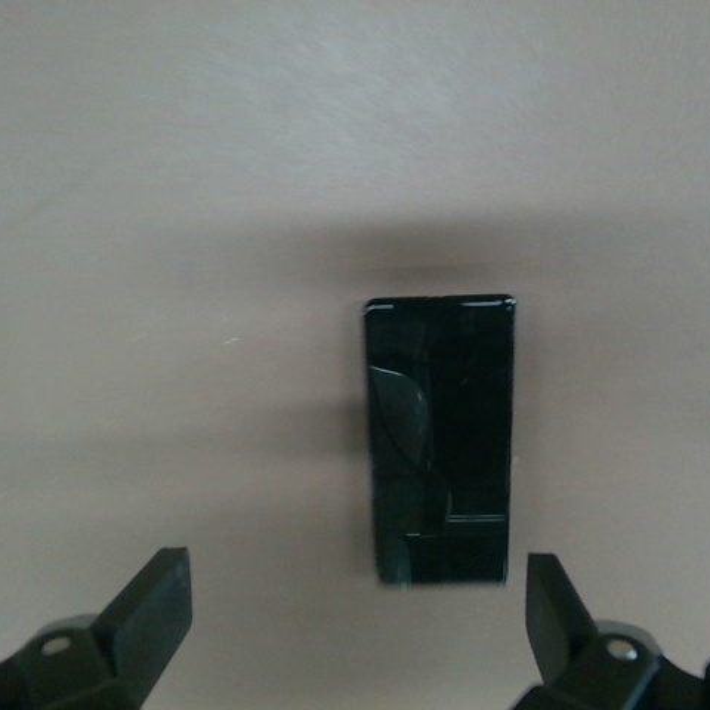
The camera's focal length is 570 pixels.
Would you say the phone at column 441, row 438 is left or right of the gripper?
right

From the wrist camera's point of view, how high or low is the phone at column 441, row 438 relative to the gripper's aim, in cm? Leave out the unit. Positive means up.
0.5

